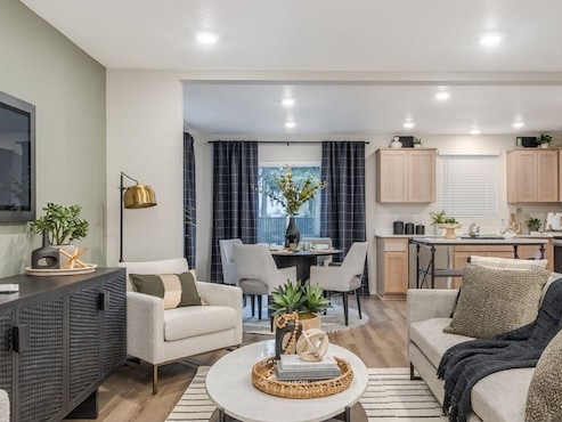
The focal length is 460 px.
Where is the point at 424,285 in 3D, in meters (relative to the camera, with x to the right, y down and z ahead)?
(2.06, 1.07, 6.42)

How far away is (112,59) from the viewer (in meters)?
3.94

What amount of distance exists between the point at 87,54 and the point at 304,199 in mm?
2589

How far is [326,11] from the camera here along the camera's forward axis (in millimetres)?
2913

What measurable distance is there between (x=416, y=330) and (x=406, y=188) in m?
4.37

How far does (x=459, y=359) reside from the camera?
217cm

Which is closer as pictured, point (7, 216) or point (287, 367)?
point (287, 367)

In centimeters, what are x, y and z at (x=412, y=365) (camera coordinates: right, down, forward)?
(92, 109, 316)

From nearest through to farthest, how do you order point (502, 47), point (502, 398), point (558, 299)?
point (502, 398)
point (558, 299)
point (502, 47)

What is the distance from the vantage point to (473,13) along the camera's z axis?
2.87 metres

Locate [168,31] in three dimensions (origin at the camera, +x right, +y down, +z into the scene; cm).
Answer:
(-79, -127, 329)

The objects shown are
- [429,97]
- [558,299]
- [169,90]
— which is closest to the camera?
[558,299]

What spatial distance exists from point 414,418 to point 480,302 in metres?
0.76

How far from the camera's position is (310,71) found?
13.5 feet

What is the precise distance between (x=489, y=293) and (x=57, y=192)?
295 centimetres

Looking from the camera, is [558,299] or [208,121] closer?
[558,299]

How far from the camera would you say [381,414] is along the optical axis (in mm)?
2626

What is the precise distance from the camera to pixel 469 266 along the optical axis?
9.51ft

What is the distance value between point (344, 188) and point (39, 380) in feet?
18.0

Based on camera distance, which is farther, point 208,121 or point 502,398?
point 208,121

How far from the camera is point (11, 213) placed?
2.75 metres

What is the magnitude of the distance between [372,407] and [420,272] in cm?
385

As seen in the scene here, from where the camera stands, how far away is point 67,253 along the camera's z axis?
2941 millimetres
